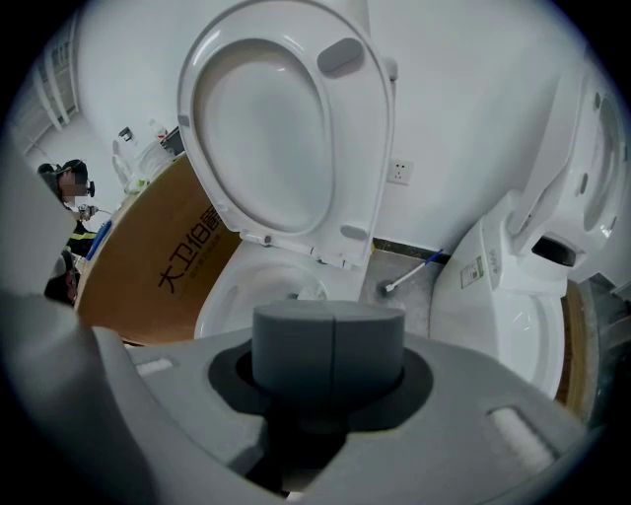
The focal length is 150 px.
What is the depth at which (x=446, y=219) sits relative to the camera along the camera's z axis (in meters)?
0.460

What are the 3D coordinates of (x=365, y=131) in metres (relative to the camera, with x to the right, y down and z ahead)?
(0.044, -0.107, 0.112)

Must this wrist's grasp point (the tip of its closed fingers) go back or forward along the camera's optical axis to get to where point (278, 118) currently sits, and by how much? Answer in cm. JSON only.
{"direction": "forward", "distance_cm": 3.2}

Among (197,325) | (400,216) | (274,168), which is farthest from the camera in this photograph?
(400,216)

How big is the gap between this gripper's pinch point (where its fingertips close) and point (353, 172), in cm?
14.9

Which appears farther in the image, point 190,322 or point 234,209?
point 190,322

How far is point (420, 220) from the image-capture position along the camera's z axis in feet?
1.709

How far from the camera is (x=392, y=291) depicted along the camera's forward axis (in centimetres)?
64.0

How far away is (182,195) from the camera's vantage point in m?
0.358

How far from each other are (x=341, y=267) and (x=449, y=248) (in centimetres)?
61.9

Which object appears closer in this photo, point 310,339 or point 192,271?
point 310,339

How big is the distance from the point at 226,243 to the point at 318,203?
0.509m

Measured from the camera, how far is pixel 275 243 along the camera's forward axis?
0.370 metres

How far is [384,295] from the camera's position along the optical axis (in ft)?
2.094

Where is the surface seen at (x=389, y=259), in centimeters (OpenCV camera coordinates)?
(37.4, 5.9, 72.5)

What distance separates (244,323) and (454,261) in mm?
763

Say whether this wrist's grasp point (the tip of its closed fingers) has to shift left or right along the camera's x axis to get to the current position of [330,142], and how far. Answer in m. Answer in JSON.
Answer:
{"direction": "right", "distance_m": 0.020}

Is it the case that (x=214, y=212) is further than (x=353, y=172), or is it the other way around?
(x=214, y=212)

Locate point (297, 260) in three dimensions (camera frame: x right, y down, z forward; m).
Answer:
(-0.050, 0.030, 0.359)

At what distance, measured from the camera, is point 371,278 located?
0.693m

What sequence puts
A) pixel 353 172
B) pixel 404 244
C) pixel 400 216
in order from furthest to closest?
1. pixel 404 244
2. pixel 400 216
3. pixel 353 172

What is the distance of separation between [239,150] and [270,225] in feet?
0.523

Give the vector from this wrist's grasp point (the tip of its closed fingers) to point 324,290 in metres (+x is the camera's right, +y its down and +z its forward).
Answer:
(0.023, 0.038, 0.209)

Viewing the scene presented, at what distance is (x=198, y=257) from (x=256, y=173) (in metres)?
0.437

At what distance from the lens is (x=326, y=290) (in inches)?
12.33

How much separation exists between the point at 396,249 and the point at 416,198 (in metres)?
0.315

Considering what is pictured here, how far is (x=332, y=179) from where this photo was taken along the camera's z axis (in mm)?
165
